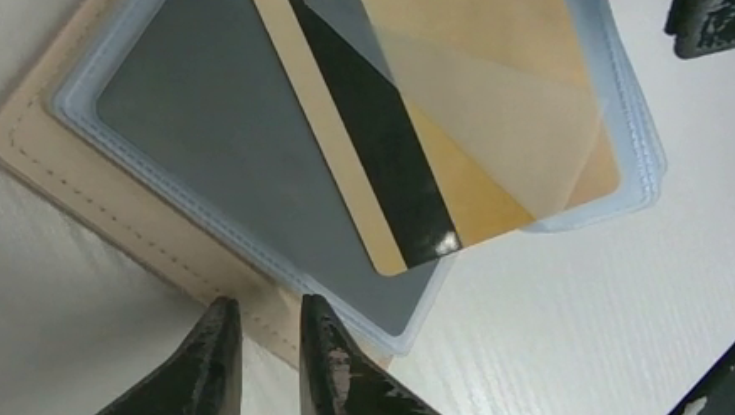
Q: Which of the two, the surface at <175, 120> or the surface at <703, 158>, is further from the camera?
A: the surface at <703, 158>
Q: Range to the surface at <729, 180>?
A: roughly 25.6 cm
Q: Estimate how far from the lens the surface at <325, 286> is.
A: roughly 15.7 cm
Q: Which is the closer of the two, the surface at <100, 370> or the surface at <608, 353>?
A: the surface at <100, 370>
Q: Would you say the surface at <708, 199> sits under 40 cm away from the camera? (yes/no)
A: yes
